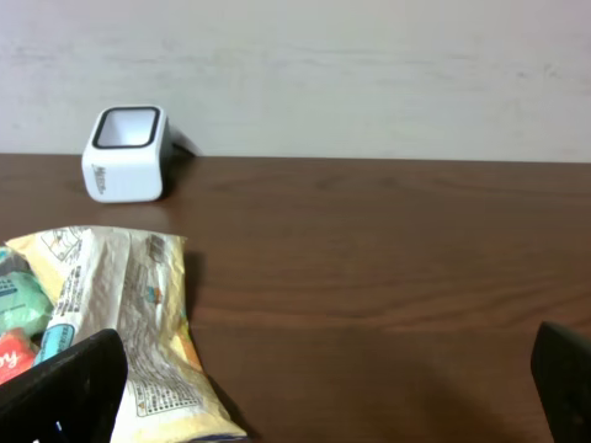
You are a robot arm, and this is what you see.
depth reading for the packet at <117, 275> (cm): 26.8
end effector lateral offset to the packet at <117, 275> (cm; use signs: + is left): +13.9
